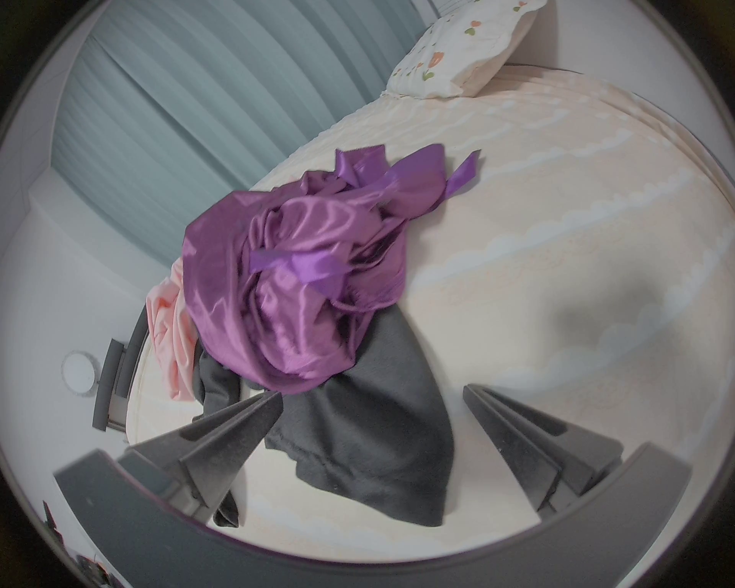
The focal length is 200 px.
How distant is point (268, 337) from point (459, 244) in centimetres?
13.2

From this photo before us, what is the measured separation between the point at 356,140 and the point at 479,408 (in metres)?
0.485

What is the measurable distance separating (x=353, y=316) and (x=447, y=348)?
5.4 cm

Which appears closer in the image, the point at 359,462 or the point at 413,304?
the point at 359,462

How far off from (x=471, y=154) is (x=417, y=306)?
14.4 centimetres

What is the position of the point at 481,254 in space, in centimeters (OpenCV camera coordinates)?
(7.1, -2.5, 11.1)

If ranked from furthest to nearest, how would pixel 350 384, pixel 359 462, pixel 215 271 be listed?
pixel 215 271 > pixel 350 384 > pixel 359 462

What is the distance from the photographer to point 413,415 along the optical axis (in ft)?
0.270

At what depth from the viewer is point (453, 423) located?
0.255ft

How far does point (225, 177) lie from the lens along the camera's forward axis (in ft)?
3.799

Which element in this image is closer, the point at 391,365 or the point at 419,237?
the point at 391,365

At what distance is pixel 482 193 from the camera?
0.132 meters

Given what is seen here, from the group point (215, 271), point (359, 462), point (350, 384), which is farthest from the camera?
point (215, 271)

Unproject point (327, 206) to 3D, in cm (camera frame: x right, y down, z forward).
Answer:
(-2.3, -5.1, 10.8)

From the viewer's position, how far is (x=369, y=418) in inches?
3.49

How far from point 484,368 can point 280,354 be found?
0.350 feet

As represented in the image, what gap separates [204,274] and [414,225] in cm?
16.9

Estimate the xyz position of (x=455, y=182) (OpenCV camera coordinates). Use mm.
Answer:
(72, -90, 139)

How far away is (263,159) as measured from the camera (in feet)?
3.615

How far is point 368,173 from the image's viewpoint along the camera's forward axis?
192 mm

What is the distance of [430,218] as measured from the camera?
0.146 m

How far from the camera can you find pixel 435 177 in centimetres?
13.5

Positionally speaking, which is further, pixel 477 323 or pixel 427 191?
pixel 427 191
